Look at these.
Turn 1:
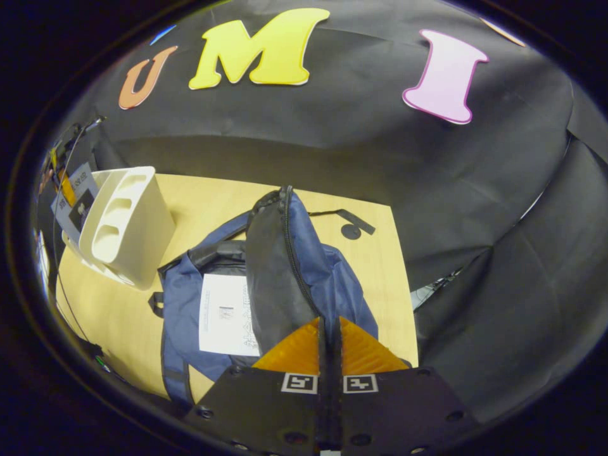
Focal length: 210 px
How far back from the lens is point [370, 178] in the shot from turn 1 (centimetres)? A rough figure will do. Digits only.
55
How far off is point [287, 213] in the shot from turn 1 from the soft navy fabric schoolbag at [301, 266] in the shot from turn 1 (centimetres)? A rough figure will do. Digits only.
5
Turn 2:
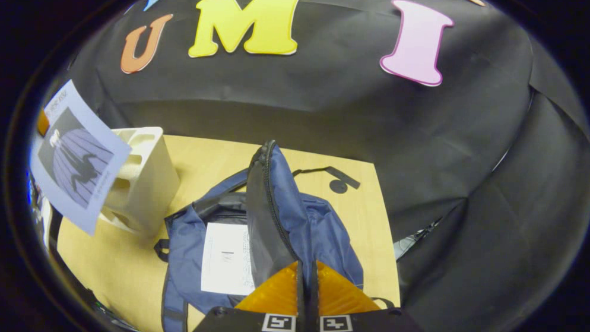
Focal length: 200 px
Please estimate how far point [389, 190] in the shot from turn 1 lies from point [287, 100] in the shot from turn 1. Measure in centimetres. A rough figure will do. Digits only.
40
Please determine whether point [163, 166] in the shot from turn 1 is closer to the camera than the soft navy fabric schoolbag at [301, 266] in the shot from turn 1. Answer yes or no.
No.
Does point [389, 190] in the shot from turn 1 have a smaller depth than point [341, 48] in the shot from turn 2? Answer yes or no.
No.
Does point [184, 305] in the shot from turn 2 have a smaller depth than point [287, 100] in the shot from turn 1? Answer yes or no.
Yes.
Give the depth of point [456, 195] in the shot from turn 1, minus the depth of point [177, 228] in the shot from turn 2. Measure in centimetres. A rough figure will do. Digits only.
12
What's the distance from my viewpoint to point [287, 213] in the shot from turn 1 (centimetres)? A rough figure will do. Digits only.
17
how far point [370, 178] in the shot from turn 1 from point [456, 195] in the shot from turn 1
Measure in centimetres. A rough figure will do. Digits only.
27
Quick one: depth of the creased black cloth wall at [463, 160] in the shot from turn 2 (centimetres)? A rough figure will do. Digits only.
48
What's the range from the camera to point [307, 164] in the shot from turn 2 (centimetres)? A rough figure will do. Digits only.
63
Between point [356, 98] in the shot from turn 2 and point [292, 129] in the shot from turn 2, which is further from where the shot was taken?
point [292, 129] in the shot from turn 2
